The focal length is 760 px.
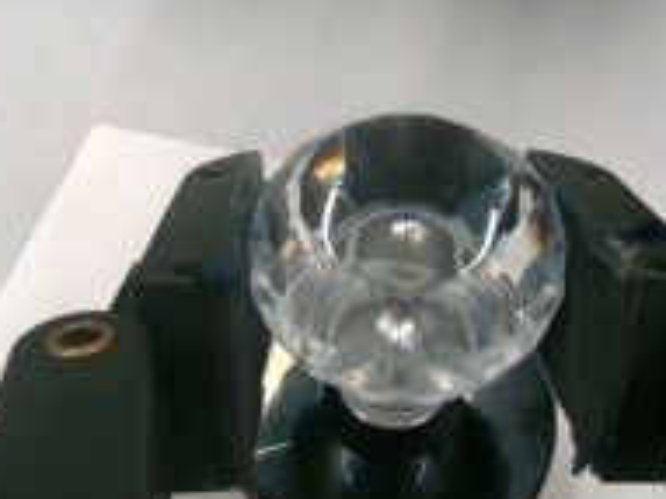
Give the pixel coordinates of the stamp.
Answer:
(406, 270)

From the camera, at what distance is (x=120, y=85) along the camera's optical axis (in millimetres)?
182

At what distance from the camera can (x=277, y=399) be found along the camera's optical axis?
104 mm

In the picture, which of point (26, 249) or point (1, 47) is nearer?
point (26, 249)

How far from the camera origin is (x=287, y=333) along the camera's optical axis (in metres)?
0.08

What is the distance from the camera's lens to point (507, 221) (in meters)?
0.08

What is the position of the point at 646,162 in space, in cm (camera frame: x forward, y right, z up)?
(16.8, 7.1, 2.0)

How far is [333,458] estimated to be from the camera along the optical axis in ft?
0.33

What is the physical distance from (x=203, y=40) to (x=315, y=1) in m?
0.03

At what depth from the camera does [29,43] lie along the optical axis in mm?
190

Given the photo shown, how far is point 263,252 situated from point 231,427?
0.02 metres

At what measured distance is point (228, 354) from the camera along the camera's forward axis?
3.13 inches

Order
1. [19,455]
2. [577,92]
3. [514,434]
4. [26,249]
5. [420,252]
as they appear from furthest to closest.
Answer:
[577,92] → [26,249] → [514,434] → [420,252] → [19,455]

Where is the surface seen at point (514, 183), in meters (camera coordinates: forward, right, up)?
(0.085, 0.020, 0.007)

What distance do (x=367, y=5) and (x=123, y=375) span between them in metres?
0.15

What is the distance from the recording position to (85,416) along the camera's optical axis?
6.6 centimetres

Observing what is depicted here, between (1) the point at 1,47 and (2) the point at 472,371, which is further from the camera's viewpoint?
(1) the point at 1,47

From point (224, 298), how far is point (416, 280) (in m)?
0.02
